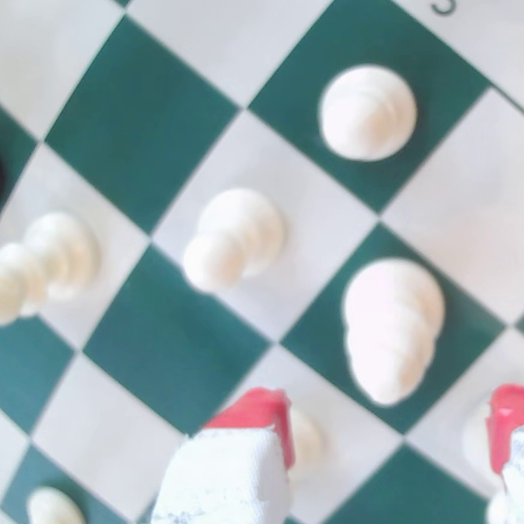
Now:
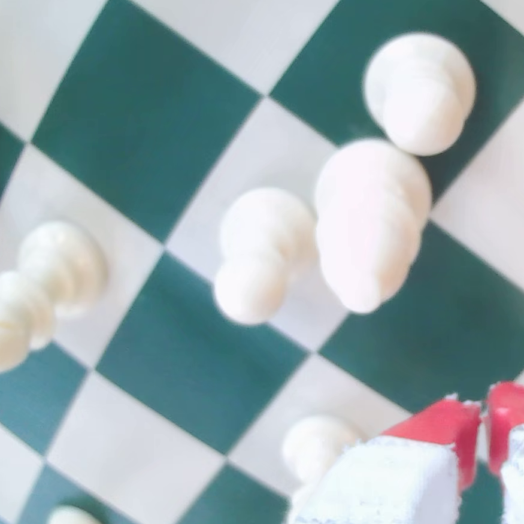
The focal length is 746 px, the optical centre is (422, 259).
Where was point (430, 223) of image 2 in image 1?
[379, 225]
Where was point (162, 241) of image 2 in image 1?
[149, 234]
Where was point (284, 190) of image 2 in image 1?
[255, 191]
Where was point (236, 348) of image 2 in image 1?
[209, 337]
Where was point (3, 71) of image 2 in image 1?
[25, 78]
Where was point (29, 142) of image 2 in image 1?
[42, 141]
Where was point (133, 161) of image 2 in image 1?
[129, 161]
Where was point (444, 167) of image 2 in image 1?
[392, 175]
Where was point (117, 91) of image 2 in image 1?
[120, 100]
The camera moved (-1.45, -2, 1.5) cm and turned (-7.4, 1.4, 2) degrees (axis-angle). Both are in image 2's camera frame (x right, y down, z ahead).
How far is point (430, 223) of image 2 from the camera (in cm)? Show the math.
Same point in image 1: (379, 225)
Lens distortion: small
With the camera's turn undone = (379, 225) rotated by (7.4, -1.4, -2) degrees = (357, 129)
Parallax in y = 129 - 223 = -94 px
Pixels from centre = 129 - 259 = -130 px
Depth = (focal length × move down - pixels from centre × move ahead) / parallax = (746 × (-2) - (-130) × 1.5) / (-94) = (-1492 - (-195)) / (-94) = -1297 / (-94) = 13.8 cm
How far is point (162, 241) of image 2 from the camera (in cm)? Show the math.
Same point in image 1: (149, 234)
Lens distortion: too large to triangulate
Depth ≈ 13.9 cm
